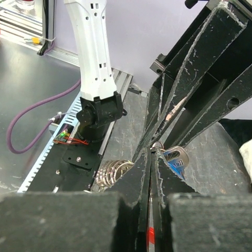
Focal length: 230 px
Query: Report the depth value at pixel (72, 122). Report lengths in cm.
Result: 61.1cm.
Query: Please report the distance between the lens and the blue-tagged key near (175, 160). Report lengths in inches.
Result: 6.4in.
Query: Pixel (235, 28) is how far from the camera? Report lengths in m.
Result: 0.131m.
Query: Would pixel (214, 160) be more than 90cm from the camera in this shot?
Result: No.
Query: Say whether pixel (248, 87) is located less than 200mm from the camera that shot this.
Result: Yes.
